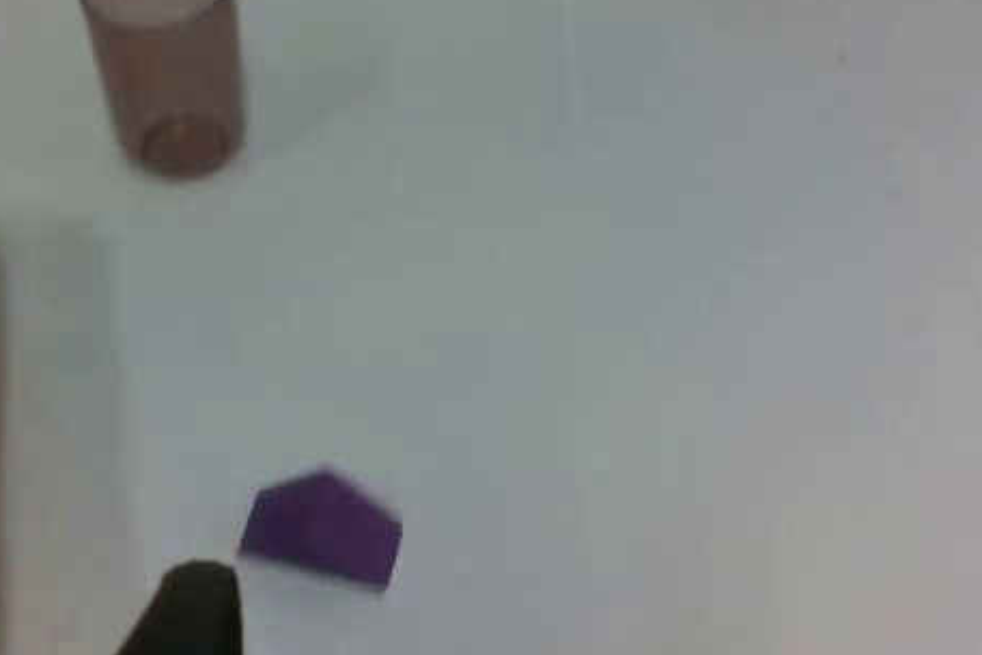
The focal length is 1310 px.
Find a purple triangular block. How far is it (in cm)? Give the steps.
Pixel: (324, 526)
Edge pixels: (254, 505), (399, 543)
Size in the image = sqrt((399 - 254)**2 + (543 - 505)**2) = 150 px
Actual size ~ 5.7 cm
Distance = focal length * actual size / size in the image = 1310 * 5.7 / 150 = 49.8 cm
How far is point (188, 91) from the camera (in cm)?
58.0
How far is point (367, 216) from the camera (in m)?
0.608
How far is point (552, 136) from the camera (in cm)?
63.6
